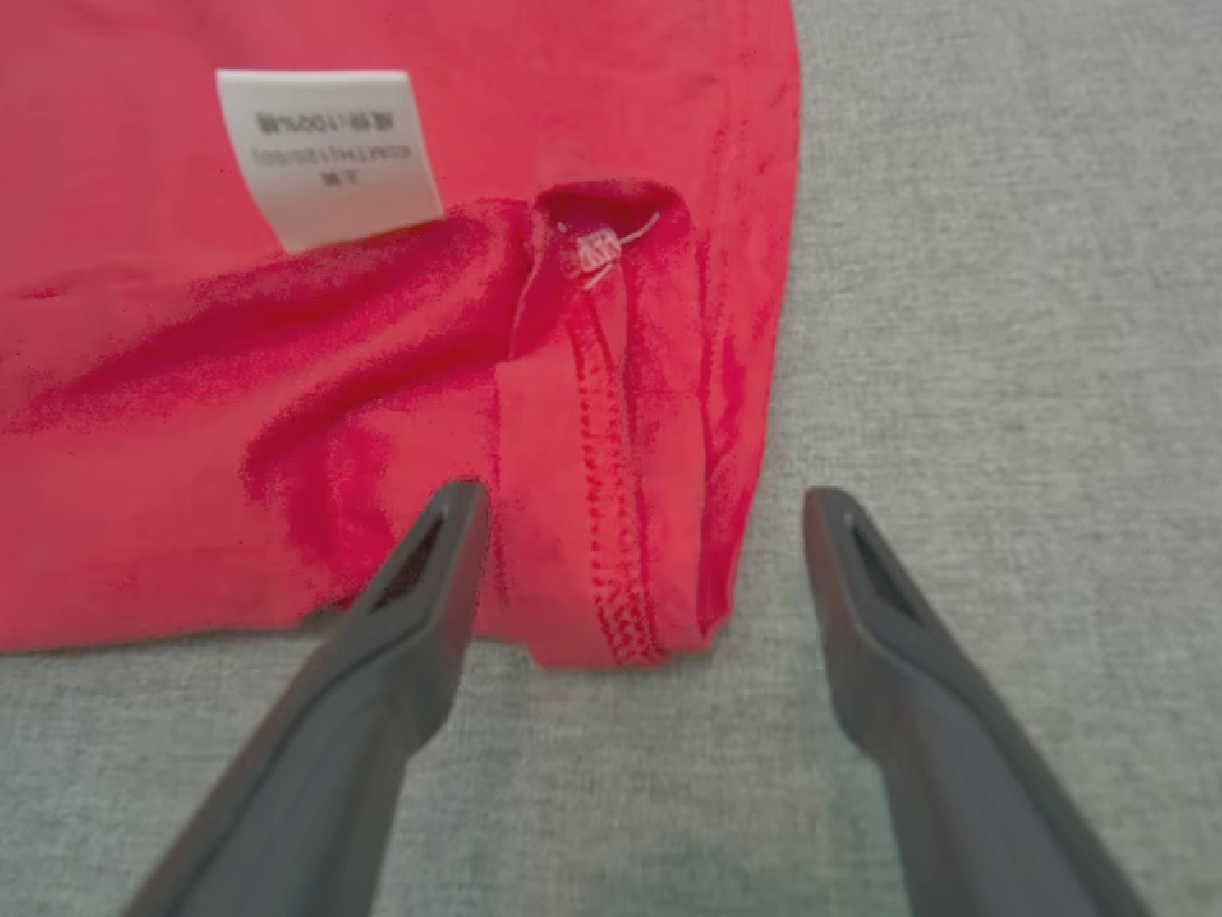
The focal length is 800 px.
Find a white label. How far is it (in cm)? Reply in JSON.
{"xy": [326, 132], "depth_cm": 10.8}
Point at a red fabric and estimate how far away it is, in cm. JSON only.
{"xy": [63, 419], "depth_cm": 15.1}
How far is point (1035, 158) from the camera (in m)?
0.158
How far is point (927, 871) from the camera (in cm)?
6.6
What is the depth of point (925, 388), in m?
0.136
